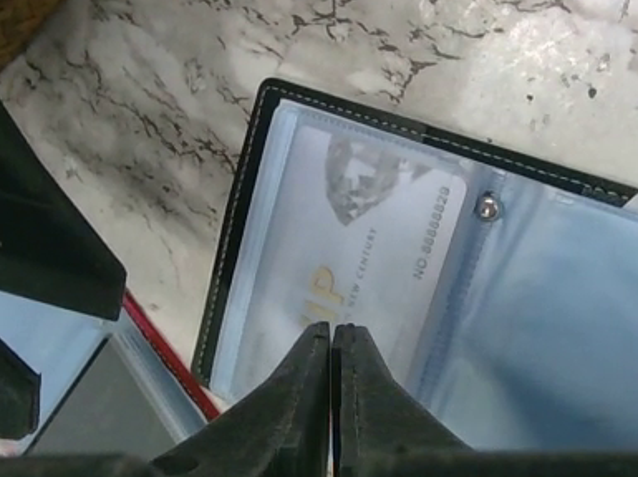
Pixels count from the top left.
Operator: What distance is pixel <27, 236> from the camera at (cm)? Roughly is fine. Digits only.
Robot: 18
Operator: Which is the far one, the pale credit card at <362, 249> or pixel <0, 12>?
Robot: pixel <0, 12>
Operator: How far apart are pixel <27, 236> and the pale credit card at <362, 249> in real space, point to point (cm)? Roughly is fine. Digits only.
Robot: 9
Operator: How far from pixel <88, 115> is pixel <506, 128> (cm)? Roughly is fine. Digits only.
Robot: 16
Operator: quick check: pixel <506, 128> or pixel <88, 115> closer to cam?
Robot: pixel <506, 128>
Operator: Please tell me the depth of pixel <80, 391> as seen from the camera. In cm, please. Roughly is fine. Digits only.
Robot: 24
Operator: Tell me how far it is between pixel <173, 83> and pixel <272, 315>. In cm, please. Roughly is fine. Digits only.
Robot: 9
